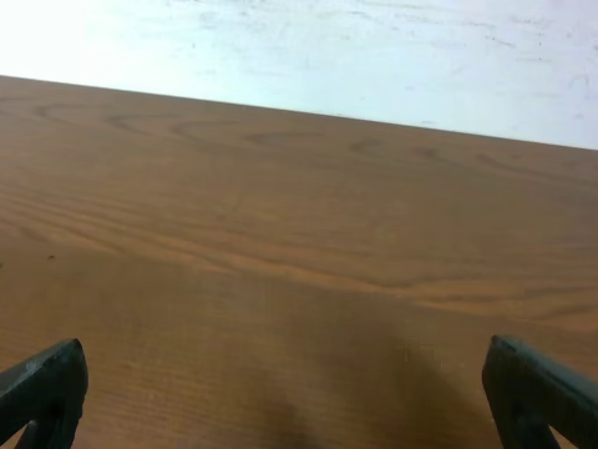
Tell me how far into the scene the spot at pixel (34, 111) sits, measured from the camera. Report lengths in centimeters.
54.4
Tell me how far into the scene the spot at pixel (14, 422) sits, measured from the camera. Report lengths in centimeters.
7.1
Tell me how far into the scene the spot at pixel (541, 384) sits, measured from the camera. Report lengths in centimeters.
7.6
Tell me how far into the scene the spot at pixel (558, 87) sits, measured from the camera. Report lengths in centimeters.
54.3
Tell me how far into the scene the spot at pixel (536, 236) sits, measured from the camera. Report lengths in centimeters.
41.4
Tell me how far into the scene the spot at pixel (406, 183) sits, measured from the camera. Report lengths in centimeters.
47.2
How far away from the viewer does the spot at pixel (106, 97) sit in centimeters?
59.8
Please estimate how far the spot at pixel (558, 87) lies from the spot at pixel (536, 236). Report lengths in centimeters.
25.4
